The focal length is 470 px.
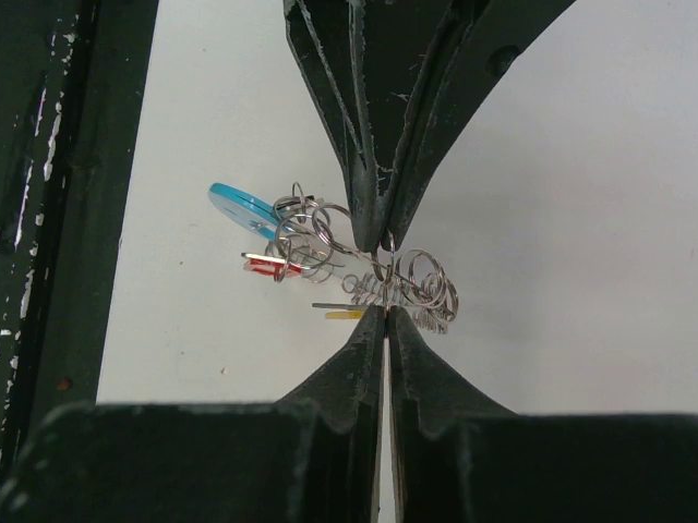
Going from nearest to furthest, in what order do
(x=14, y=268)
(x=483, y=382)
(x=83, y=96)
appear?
(x=14, y=268), (x=83, y=96), (x=483, y=382)

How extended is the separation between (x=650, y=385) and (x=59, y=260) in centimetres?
49.4

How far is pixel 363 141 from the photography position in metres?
0.124

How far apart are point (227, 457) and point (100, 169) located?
1.038 feet

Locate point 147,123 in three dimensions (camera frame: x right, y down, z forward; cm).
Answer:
(-12.6, -8.7, 30.8)

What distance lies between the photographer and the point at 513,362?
1.240 feet

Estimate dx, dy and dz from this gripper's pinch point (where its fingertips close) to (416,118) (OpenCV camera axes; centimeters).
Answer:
(0.5, -5.4, -3.1)

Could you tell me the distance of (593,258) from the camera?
41.3 centimetres

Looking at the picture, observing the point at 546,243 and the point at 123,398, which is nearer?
the point at 123,398

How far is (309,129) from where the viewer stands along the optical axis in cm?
34.0

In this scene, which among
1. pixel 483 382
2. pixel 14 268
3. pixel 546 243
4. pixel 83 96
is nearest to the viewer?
pixel 14 268

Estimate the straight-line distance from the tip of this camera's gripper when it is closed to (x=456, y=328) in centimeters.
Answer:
23.0

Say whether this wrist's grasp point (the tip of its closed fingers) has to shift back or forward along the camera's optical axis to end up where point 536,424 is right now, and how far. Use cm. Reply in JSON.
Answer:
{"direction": "back", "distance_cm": 11.7}

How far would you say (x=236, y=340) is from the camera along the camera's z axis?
12.35 inches

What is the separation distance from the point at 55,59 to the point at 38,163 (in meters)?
0.064

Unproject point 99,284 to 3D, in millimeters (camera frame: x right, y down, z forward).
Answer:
(-151, 14, 300)

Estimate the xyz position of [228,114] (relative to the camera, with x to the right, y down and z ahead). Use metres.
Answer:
(-0.080, -0.099, 0.324)

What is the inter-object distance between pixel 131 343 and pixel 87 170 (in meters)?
0.110

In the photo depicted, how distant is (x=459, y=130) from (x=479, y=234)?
0.870 feet

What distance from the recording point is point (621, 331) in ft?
1.369

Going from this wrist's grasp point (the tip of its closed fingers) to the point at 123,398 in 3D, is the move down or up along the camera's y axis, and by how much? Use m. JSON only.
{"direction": "down", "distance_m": 0.065}

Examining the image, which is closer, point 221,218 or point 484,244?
point 221,218

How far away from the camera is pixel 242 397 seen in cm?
31.2

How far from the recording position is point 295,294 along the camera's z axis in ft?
1.076

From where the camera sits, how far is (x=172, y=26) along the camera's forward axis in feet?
1.041

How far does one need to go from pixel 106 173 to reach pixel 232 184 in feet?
0.247

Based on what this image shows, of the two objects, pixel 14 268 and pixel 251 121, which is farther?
pixel 251 121
